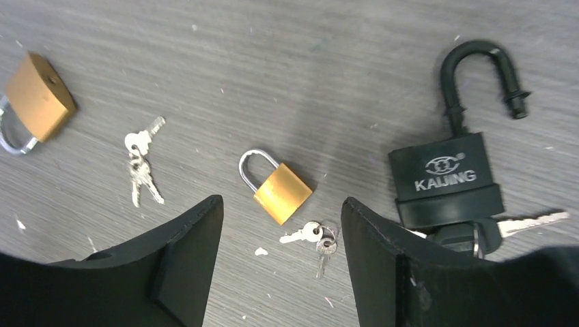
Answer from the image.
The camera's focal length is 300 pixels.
Q1. Cropping in from just one edge, from which edge, bottom or top, would the brass padlock at [284, 192] survive longer than the thin silver key at [137, 139]?
[1] top [2] bottom
A1. [1]

Q2. Trimming the picture from its left side, which would disappear sooner: the brass padlock at [284, 192] or the thin silver key at [137, 139]?
[1] the thin silver key [2] the brass padlock
A2. [1]

Q3. In a frame centered on the black padlock at [447, 187] with image x pointing right, is the x coordinate of the thin silver key at [137, 139] negative or positive?
[1] positive [2] negative
A3. [2]

Q4. Sorting the thin silver key at [137, 139] and the brass padlock at [284, 192] by pixel row counted from the top, smallest first, which ends up first in the list: the brass padlock at [284, 192] or the thin silver key at [137, 139]?
[1] the thin silver key [2] the brass padlock
A4. [1]

Q5. If the gripper must move toward the black padlock at [447, 187], should it shift left or right in this view?
[1] left [2] right
A5. [2]

